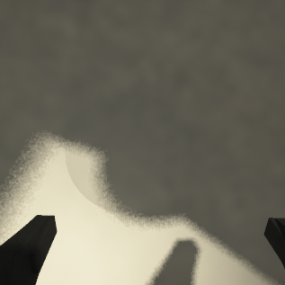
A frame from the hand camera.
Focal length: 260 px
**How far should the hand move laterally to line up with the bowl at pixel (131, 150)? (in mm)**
left: 14

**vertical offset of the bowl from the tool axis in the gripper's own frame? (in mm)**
up: 14

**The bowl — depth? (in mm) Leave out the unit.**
150

